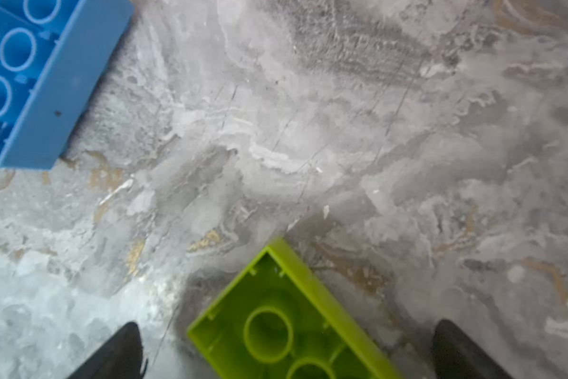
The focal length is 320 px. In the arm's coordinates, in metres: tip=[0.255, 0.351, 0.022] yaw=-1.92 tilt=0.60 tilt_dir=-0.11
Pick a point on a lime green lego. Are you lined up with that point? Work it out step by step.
Lime green lego: at (311, 376)
Going straight down, the gripper lands at: (291, 341)
Offset right in the image ≈ 0.006 m
Offset up in the image ≈ -0.006 m
Image right, in the arm's axes = (cos(yaw), sin(yaw)) = (cos(-1.92), sin(-1.92)) = (-0.342, -0.940)
Image up, in the arm's axes = (-sin(yaw), cos(yaw)) = (0.940, -0.342)
Move = offset right * image right + offset up * image up = 0.006 * (-0.342, -0.940) + (-0.006) * (0.940, -0.342) = (-0.008, -0.004) m
New position = tip + move = (0.255, 0.351) + (-0.008, -0.004) = (0.247, 0.347) m
Distance to move = sqrt((-0.008)^2 + (-0.004)^2) = 0.009 m
Lined up (within 0.02 m)? 0.009 < 0.02, so yes
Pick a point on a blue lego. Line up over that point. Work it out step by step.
Blue lego: at (24, 50)
Going straight down, the gripper lands at: (291, 341)
Offset right in the image ≈ -0.089 m
Offset up in the image ≈ 0.085 m
Image right, in the arm's axes = (cos(yaw), sin(yaw)) = (cos(-1.92), sin(-1.92)) = (-0.342, -0.940)
Image up, in the arm's axes = (-sin(yaw), cos(yaw)) = (0.940, -0.342)
Move = offset right * image right + offset up * image up = -0.089 * (-0.342, -0.940) + 0.085 * (0.940, -0.342) = (0.110, 0.055) m
New position = tip + move = (0.255, 0.351) + (0.110, 0.055) = (0.365, 0.406) m
Distance to move = sqrt(0.110^2 + 0.055^2) = 0.123 m
Already lined up (within 0.02 m)? 0.123 >= 0.02, so no
